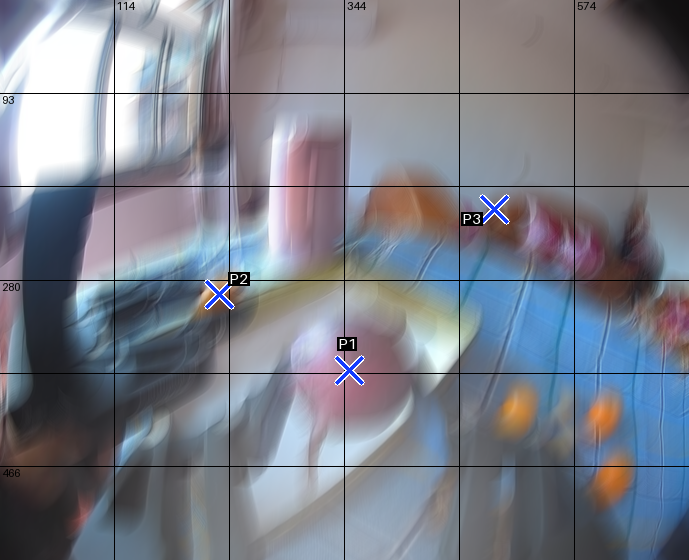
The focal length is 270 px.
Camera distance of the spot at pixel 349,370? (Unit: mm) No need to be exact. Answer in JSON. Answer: {"value_mm": 85}
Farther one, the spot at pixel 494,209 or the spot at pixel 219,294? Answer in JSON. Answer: {"value": "spot at pixel 494,209"}
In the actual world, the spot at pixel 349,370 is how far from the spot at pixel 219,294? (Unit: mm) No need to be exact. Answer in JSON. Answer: {"value_mm": 126}
